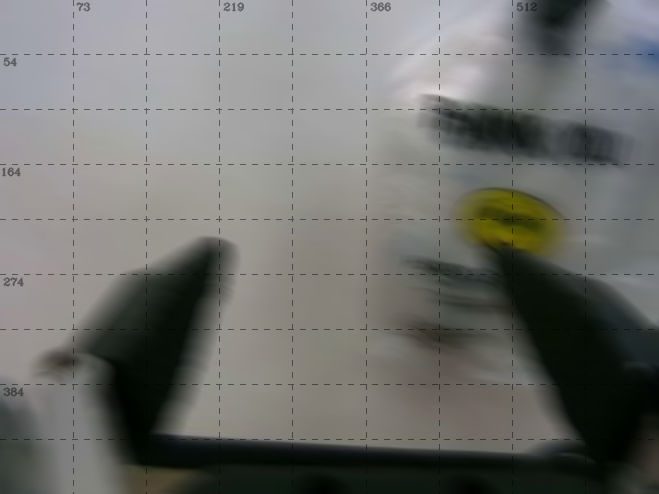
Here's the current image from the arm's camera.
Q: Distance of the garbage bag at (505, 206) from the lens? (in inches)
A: Approx. 16.4 inches.
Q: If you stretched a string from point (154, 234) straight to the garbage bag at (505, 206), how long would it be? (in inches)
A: Approx. 18.5 inches.
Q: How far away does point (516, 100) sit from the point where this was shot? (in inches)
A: Approx. 15.5 inches.
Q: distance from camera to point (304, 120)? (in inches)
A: Approx. 17.0 inches.
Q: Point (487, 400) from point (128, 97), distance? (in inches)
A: Approx. 24.0 inches.
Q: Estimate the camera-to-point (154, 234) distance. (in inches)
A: Approx. 18.7 inches.
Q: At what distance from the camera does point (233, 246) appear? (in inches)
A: Approx. 18.7 inches.
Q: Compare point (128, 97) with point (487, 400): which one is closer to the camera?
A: Point (128, 97).
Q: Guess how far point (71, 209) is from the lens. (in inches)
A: Approx. 18.4 inches.
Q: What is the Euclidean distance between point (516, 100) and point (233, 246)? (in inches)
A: Approx. 15.2 inches.
